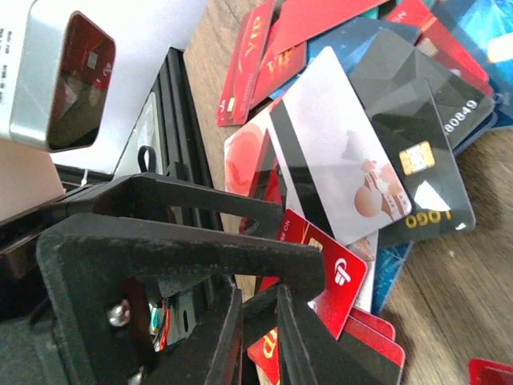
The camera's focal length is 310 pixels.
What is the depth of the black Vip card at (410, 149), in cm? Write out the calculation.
Actual span ≈ 5.6 cm
Edge pixels: (398, 89), (428, 238)
Span in the image = sqrt((428 - 398)^2 + (238 - 89)^2) = 152 px
Distance from the camera = focal length * actual span / span in the image = 310 * 5.6 / 152 = 11.4 cm
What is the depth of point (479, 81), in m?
0.10
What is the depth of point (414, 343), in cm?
10.9
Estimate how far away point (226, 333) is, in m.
0.07
